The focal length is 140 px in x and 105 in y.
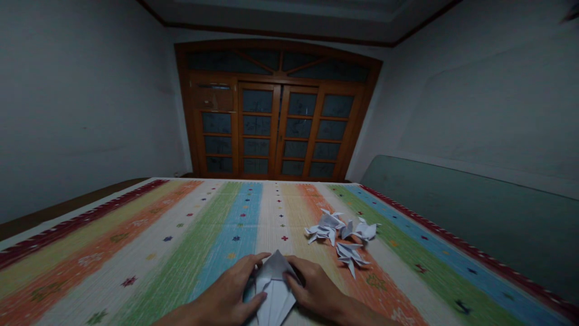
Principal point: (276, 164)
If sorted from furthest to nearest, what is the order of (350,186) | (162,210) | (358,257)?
1. (350,186)
2. (162,210)
3. (358,257)

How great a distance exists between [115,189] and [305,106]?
7.348 feet

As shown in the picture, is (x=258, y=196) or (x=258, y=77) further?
(x=258, y=77)

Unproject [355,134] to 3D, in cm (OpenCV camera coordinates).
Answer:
(123.6, -61.7, 221.3)

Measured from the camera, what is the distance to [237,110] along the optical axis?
6.526ft

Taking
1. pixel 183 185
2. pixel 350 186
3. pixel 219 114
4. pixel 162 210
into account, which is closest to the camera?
pixel 162 210

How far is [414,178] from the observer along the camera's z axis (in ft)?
4.76

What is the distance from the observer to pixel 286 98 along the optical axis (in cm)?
192.5

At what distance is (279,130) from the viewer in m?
2.14

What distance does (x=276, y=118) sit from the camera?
2043mm

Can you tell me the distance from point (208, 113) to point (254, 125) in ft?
2.13

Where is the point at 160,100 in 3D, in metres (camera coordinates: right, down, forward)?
(-1.526, -1.095, 1.838)

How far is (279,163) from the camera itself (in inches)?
94.10

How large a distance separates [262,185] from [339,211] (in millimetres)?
441

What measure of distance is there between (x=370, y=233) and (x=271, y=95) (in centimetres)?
214.5

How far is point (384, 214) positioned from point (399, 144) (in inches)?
57.85

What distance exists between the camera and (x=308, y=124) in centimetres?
215.9

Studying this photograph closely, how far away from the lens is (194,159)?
7.776 feet

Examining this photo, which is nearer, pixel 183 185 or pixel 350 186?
pixel 183 185

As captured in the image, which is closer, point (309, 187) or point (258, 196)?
point (258, 196)

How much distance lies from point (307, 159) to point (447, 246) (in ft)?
6.52

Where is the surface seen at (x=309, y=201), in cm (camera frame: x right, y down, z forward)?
(16.0, 24.3, 68.7)

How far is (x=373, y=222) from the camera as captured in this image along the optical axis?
1.857 feet
